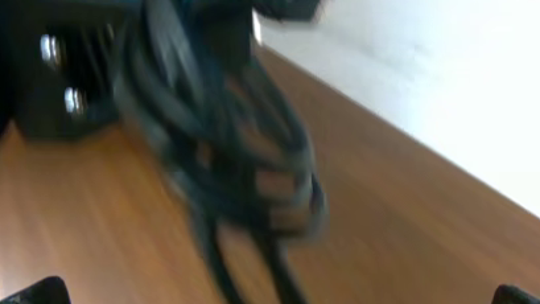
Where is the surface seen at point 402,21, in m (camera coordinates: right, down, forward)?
(0.214, -0.211, 0.687)

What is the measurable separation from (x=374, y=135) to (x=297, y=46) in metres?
0.316

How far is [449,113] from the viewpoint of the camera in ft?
2.226

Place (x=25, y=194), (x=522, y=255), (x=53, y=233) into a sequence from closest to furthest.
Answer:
1. (x=522, y=255)
2. (x=53, y=233)
3. (x=25, y=194)

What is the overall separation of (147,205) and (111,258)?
106 mm

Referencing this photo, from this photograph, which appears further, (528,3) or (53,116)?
(528,3)

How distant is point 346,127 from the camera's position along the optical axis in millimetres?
817

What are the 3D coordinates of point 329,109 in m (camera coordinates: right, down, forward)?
(0.121, -0.087, 0.870)

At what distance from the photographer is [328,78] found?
931 millimetres

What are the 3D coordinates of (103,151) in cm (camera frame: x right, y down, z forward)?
(-31.4, -0.1, 82.1)

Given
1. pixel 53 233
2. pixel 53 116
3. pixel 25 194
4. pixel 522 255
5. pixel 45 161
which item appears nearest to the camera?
pixel 53 116

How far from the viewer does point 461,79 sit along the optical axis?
0.632 metres

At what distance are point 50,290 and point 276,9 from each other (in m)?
0.132

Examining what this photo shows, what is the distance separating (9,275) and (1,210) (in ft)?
0.490

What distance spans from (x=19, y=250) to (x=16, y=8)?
633 millimetres

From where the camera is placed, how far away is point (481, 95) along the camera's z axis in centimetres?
61.3

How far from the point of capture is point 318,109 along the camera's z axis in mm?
873

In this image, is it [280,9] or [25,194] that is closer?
[280,9]

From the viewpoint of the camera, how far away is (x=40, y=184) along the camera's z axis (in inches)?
30.08

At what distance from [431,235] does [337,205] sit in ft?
0.472

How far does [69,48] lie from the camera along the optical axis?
0.138 m

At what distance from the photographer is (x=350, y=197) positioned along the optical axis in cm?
67.4

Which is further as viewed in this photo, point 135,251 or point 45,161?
point 45,161
